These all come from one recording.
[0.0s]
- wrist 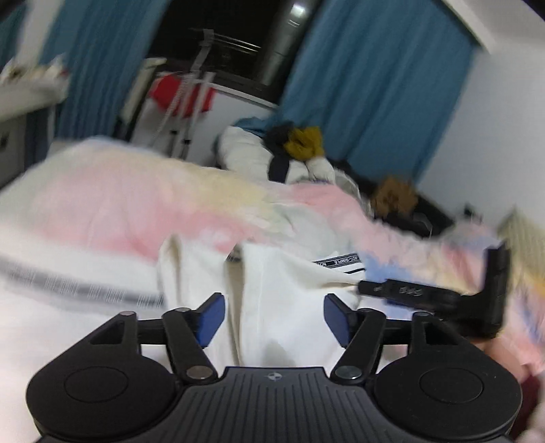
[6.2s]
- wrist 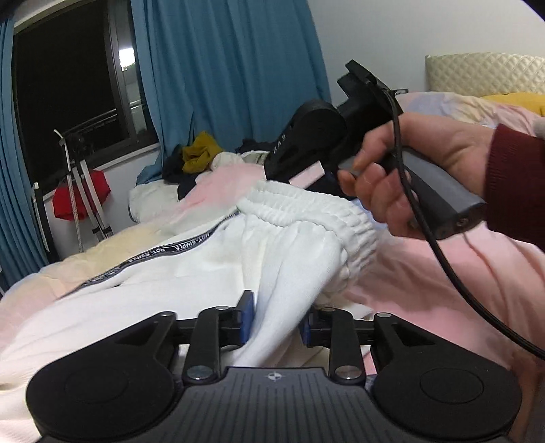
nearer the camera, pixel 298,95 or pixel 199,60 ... pixel 199,60
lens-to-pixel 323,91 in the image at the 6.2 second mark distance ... 2.00 m
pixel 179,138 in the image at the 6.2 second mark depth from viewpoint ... 1.50 m
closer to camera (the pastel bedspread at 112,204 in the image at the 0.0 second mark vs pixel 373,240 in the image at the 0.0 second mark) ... the pastel bedspread at 112,204 in the image at the 0.0 second mark
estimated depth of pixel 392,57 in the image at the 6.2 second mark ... 1.30 m
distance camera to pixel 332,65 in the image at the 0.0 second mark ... 1.44 m
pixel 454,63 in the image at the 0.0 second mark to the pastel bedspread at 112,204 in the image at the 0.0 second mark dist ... 2.75 m
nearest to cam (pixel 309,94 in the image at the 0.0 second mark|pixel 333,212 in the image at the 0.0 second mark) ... pixel 333,212 in the image at the 0.0 second mark
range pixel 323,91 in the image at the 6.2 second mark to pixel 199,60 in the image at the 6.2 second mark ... 1.12 m
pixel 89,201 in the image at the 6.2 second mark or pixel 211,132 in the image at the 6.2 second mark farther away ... pixel 211,132 in the image at the 6.2 second mark
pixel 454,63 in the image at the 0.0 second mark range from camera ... 1.50 m
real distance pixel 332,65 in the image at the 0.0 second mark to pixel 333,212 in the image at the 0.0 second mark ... 1.35 m
